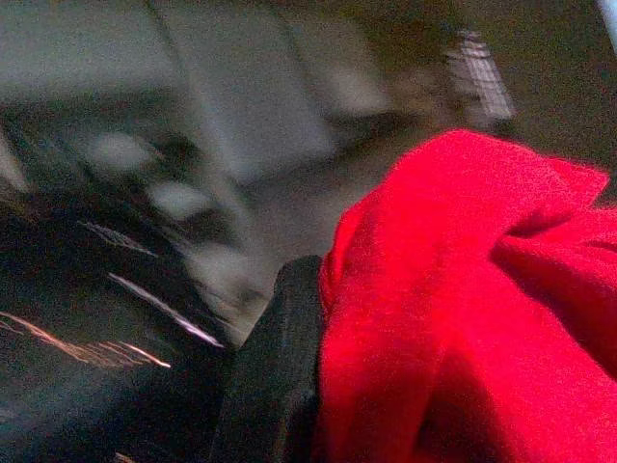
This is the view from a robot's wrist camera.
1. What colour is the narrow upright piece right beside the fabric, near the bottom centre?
Black or very dark grey
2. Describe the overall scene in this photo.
A bright red, folded piece of cloth fills much of the right side, next to a dark, upright piece that may be part of the gripper. The background is dim and heavily blurred, with grey and pale shapes. Streaks of light cross the dark area at the lower left.
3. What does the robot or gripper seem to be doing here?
It seems to be holding or moving a piece of fabric.
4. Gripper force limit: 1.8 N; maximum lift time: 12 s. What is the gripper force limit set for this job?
The gripper force limit is 1.8 N.
5. In this picture, how far from the camera is the bunched red cloth at <463, 310> in inches? A rough figure will do. Answer in JSON.
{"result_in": 2}
